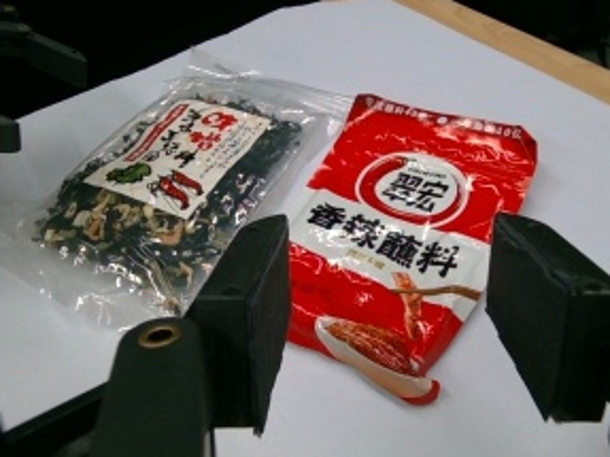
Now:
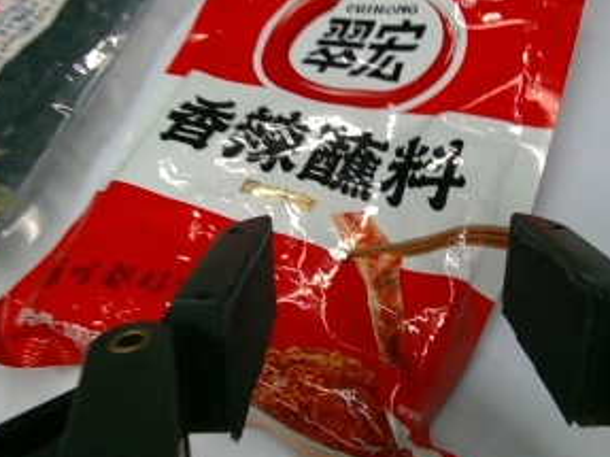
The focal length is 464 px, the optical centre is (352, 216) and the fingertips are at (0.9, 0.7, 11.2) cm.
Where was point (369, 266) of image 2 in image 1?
[407, 297]
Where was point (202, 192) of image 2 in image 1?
[328, 252]
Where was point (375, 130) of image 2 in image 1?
[416, 235]
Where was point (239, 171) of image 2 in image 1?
[346, 244]
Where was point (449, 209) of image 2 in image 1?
[448, 278]
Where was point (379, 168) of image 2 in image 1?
[416, 254]
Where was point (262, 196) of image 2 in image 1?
[358, 258]
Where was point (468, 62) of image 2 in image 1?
[468, 208]
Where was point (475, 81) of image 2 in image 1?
[470, 218]
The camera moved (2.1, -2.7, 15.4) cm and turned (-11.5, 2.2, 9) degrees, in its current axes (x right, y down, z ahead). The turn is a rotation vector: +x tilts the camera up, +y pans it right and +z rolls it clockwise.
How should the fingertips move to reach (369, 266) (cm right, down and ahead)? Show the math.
Match in image 1: (407, 297)
Lens distortion: small
Without the rotation = (407, 297) rotated by (11.5, -2.2, -9) degrees = (393, 195)
Parallax in y = 195 - 266 = -71 px
Pixels from centre = 195 - 216 = -21 px
Depth = (focal length * move down - pixels from centre * move ahead) / parallax = (464 * (-2.7) - (-21) * 15.4) / (-71) = (-1252.8 - (-323.4)) / (-71) = -929.4 / (-71) = 13.1 cm
Right of the camera = (x - centre x) * depth / focal length = (369 - 352) * 13.1 / 464 = 0.5 cm
Down from the camera = (y - centre y) * depth / focal length = (266 - 216) * 13.1 / 464 = 1.4 cm
From the fingertips = (right, down, depth) - fingertips = (0.5, 1.4, 13.1) - (0.9, 0.7, 11.2) = (-0.4, 0.7, 1.9) cm
Between the fingers? no
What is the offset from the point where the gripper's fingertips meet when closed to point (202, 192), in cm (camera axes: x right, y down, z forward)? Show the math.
Match in image 1: (328, 252)
Lens distortion: small
Without the rotation = (328, 252) rotated by (11.5, -2.2, -9) degrees = (309, 164)
Parallax in x = 309 - 202 = 107 px
Pixels from centre = 309 - 352 = -43 px
Depth = (focal length * move right - pixels from centre * move ahead) / parallax = (464 * 2.1 - (-43) * 15.4) / 107 = (974.4 - (-662.2)) / 107 = 1636.6 / 107 = 15.3 cm
Right of the camera = (x - centre x) * depth / focal length = (202 - 352) * 15.3 / 464 = -4.9 cm
Down from the camera = (y - centre y) * depth / focal length = (192 - 216) * 15.3 / 464 = -0.8 cm
From the fingertips = (right, down, depth) - fingertips = (-4.9, -0.8, 15.3) - (0.9, 0.7, 11.2) = (-5.8, -1.5, 4.1) cm
Between the fingers? no
